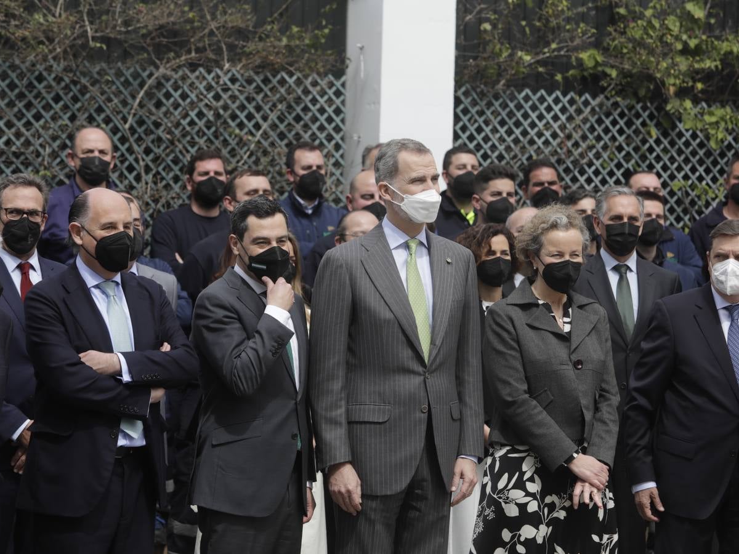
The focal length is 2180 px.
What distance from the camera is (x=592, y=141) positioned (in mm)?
20407

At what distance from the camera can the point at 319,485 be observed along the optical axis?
11.5 metres

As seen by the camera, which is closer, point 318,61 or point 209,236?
point 209,236

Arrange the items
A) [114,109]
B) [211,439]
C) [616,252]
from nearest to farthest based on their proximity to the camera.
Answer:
[211,439] < [616,252] < [114,109]

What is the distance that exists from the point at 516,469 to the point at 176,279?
433 centimetres

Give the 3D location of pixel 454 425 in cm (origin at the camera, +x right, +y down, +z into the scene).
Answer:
(34, 59, 870)

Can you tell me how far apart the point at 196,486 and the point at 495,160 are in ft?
38.4

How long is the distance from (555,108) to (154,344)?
439 inches

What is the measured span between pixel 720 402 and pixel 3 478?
3.34 m

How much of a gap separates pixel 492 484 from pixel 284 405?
4.55ft

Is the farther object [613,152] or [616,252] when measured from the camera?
[613,152]

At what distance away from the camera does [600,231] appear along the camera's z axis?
13068 mm

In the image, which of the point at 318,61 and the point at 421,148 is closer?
the point at 421,148

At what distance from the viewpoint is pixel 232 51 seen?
62.4 ft

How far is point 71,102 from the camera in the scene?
17534 mm

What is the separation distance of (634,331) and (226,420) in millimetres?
4239

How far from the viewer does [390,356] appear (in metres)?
8.47

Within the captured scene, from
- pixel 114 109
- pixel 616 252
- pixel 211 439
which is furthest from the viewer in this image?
pixel 114 109

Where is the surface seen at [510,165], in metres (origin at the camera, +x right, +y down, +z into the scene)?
(1.29, -1.01, 19.87)

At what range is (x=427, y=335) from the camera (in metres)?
8.64

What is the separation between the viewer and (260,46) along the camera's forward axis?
61.8ft

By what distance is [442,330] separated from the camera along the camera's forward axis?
8.62 m

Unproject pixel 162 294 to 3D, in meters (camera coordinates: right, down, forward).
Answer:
(-0.93, 0.08, 9.86)
